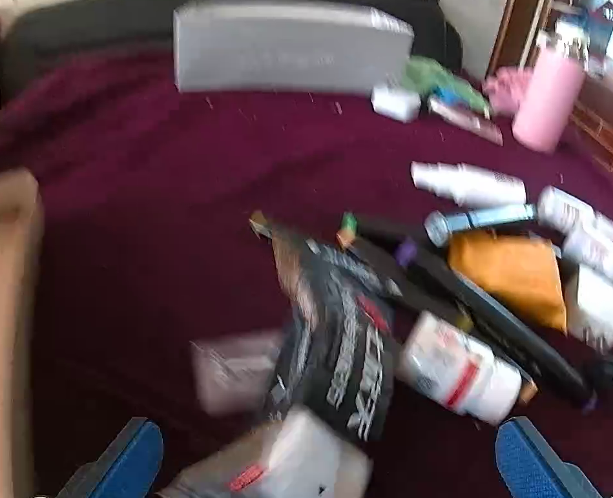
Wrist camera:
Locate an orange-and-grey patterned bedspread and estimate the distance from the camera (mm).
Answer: No orange-and-grey patterned bedspread in this image.
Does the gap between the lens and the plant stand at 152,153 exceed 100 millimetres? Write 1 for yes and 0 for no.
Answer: Can't see any plant stand.
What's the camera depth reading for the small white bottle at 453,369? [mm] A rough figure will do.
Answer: 168 millimetres.
